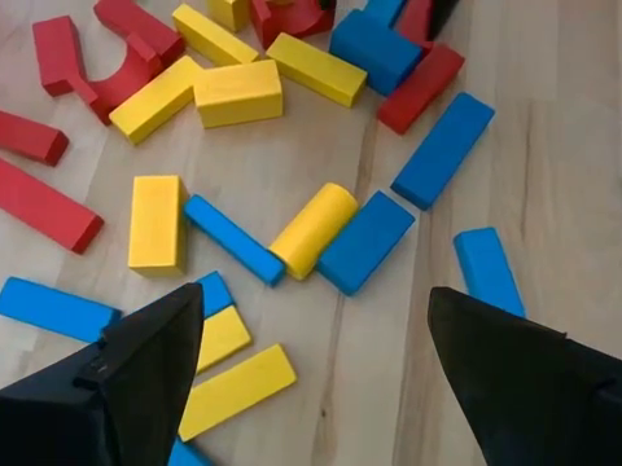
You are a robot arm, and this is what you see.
Question: Moving sideways at a steady speed, the red block at column 20, row 194 would exit the picture quickest by heading which way, right or left?
[1] left
[2] right
Answer: 1

Question: Mirror the photo across its vertical centre line. From the red block at column 20, row 194, which way is the yellow block at column 310, row 232 now, right or left?
[1] right
[2] left
Answer: 2

Question: For the yellow block at column 310, row 232 to have a smaller x coordinate than the blue block at column 432, row 167, which way must the x-axis increase across the image: left or right?
[1] left
[2] right
Answer: 2

